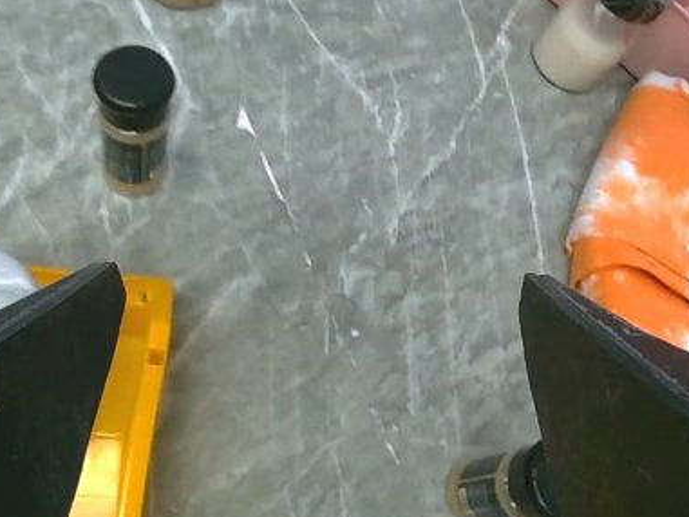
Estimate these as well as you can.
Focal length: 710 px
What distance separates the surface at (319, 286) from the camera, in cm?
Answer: The camera sees the surface at (319, 286) at a depth of 45.1 cm.
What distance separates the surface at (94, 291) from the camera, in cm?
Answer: The camera sees the surface at (94, 291) at a depth of 13.5 cm.
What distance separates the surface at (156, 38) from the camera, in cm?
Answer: The camera sees the surface at (156, 38) at a depth of 48.5 cm.
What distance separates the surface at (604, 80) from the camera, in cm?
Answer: The camera sees the surface at (604, 80) at a depth of 58.2 cm.
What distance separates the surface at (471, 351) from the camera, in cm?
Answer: The camera sees the surface at (471, 351) at a depth of 46.2 cm.
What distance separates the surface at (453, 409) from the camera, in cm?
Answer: The camera sees the surface at (453, 409) at a depth of 44.5 cm.
